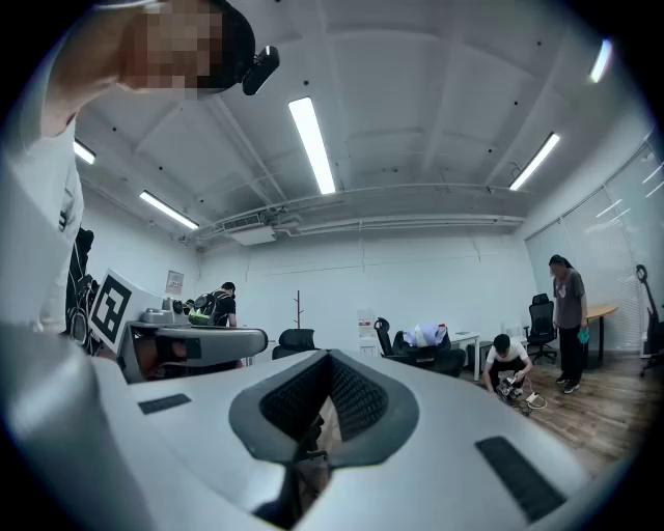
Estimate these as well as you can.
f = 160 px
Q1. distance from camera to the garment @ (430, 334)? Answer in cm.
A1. Around 62.4 cm

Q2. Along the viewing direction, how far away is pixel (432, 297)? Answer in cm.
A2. Around 246.4 cm

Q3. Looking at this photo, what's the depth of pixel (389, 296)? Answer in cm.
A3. Around 260.0 cm

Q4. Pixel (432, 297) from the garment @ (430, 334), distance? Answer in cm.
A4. Around 225.9 cm

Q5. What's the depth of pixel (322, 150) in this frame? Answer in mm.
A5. Around 1304 mm

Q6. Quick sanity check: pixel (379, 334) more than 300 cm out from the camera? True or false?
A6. False

